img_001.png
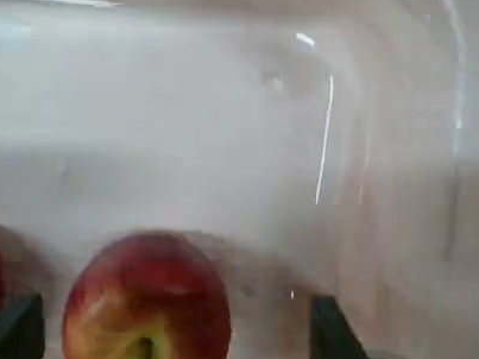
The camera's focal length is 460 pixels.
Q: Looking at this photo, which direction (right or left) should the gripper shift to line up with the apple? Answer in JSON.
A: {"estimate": "left"}
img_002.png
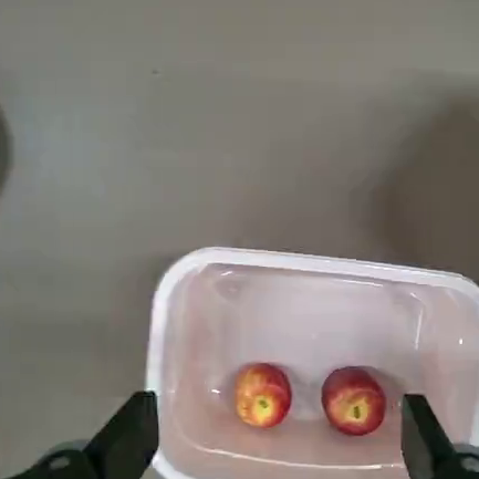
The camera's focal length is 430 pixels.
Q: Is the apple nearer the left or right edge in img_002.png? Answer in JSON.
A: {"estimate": "right"}
